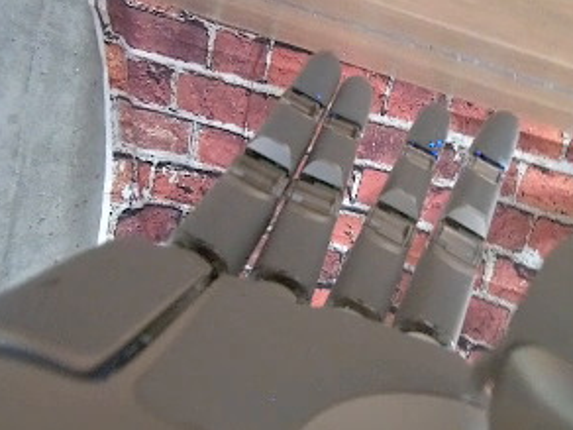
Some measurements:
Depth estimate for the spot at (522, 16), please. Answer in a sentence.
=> I'd say 22.4 cm.
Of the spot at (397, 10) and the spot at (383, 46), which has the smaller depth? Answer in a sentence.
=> That's the spot at (397, 10).
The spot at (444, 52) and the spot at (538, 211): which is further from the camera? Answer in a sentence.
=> That would be the spot at (538, 211).
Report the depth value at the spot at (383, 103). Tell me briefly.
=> Approximately 66.2 cm.
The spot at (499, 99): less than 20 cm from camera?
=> nope
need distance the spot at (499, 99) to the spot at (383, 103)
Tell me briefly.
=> Best guess: 20.9 cm.
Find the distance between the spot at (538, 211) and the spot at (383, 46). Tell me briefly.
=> ~35.8 cm
